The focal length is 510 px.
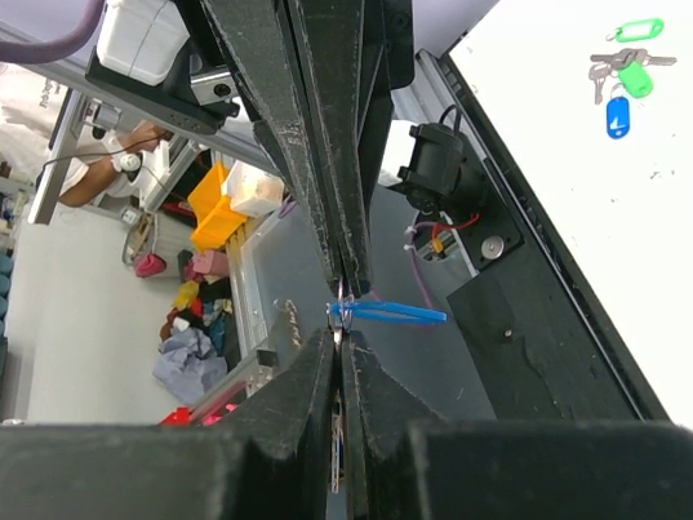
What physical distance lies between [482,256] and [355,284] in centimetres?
51.6

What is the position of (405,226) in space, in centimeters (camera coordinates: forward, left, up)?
(74.0, -8.6, 4.8)

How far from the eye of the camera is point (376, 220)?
2.596 feet

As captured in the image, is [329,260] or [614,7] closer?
[329,260]

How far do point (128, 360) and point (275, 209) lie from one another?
180.8 cm

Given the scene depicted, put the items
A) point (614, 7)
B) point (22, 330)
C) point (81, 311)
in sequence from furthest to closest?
point (81, 311)
point (22, 330)
point (614, 7)

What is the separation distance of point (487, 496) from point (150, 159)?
1555 millimetres

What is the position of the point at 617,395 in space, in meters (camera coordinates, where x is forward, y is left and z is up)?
(0.476, -0.258, -0.129)

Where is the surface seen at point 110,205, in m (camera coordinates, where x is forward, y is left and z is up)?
(2.806, 1.306, 0.299)

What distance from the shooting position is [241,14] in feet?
0.405

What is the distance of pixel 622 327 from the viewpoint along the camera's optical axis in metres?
0.490

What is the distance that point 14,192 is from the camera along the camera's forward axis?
9.183ft

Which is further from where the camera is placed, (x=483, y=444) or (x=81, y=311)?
(x=81, y=311)

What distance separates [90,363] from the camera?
232.8 centimetres

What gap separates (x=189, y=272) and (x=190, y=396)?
0.691 m

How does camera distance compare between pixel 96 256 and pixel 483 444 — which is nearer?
pixel 483 444

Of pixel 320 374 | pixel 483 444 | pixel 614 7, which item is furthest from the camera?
pixel 614 7

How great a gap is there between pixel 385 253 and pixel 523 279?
0.231 meters

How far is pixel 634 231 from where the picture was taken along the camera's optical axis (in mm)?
505

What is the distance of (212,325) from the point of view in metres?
2.516

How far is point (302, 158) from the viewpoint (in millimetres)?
131

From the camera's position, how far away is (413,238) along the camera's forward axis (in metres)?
0.719

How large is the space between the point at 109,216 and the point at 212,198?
2085mm
